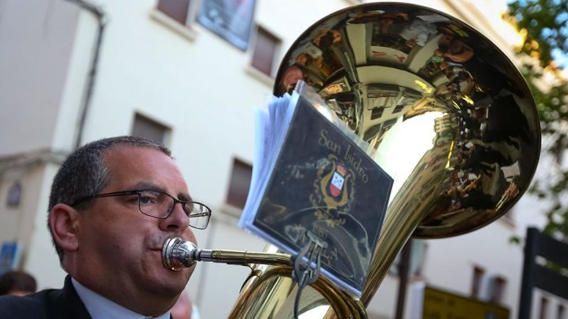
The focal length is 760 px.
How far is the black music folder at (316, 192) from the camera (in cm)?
127.0
